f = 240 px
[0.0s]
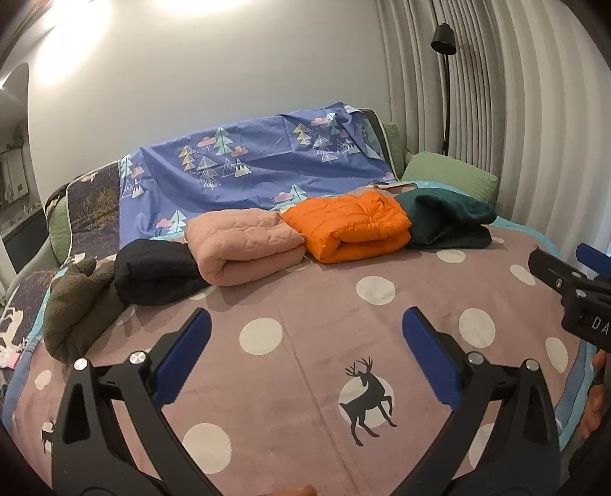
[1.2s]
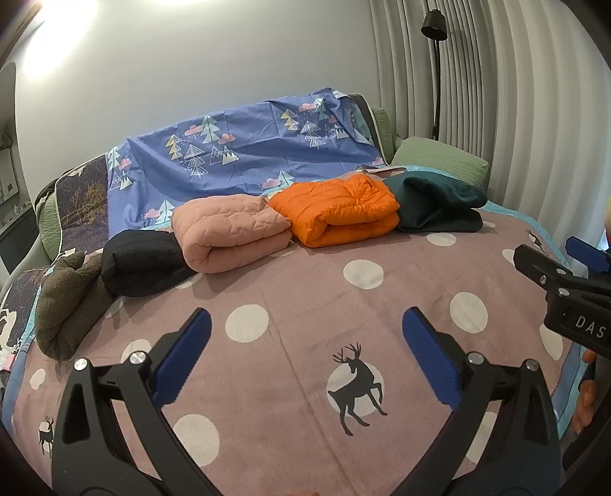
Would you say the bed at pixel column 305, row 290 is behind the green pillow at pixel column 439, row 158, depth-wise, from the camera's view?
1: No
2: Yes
1: No
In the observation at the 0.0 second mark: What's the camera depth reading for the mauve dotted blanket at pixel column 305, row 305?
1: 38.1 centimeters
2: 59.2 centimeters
1: 38.1 centimeters
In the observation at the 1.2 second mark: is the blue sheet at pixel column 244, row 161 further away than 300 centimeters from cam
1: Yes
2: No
2: No
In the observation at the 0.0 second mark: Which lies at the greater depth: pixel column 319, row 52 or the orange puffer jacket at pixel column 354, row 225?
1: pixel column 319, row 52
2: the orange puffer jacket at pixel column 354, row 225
1: pixel column 319, row 52
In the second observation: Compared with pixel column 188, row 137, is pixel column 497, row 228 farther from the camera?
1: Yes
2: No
2: No
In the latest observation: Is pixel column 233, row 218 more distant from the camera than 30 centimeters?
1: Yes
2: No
1: Yes
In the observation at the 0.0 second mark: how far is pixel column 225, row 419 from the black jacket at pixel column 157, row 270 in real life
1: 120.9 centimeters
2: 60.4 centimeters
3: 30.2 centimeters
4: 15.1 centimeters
3: 30.2 centimeters
